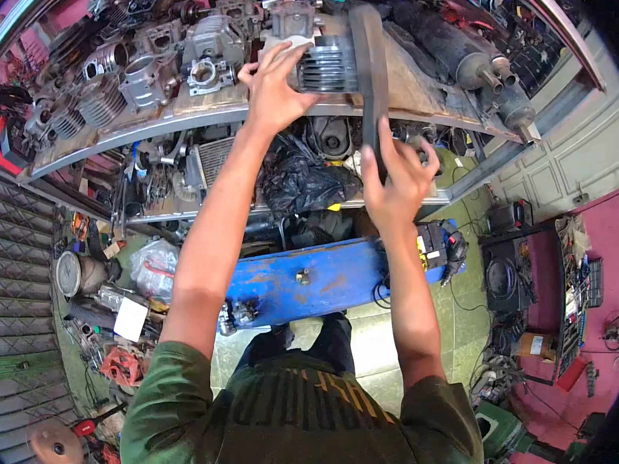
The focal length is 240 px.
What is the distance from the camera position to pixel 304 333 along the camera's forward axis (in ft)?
4.187

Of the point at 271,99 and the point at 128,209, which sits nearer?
the point at 271,99

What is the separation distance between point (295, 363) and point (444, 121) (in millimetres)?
629

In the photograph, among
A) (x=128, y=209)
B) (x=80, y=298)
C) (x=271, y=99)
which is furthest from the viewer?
(x=80, y=298)

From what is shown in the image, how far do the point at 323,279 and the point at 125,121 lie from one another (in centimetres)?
81.3

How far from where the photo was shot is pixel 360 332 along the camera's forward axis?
51.50 inches

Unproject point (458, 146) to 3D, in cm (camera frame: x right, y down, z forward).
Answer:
(119.5, -67.1, 153.0)

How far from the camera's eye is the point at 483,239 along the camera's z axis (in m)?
1.497

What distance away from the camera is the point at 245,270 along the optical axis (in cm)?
89.2

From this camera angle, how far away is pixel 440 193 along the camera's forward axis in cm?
101.5

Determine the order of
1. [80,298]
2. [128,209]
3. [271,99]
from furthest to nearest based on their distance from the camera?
[80,298] → [128,209] → [271,99]

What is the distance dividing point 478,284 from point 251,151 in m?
1.860

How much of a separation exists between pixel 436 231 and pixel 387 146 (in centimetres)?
77.6

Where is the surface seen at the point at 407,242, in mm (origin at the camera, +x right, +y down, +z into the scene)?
(133, 14, 307)

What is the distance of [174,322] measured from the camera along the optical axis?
0.240 m

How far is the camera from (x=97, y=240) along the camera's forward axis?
1.206m

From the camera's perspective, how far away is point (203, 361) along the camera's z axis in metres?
0.224

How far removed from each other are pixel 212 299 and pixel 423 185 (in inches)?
12.03

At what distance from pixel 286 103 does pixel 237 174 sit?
0.398 feet

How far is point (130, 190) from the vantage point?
852mm

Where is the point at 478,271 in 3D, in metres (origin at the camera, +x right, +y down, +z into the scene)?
(1.288, 0.290, 1.457)

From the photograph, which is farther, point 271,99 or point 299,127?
point 299,127
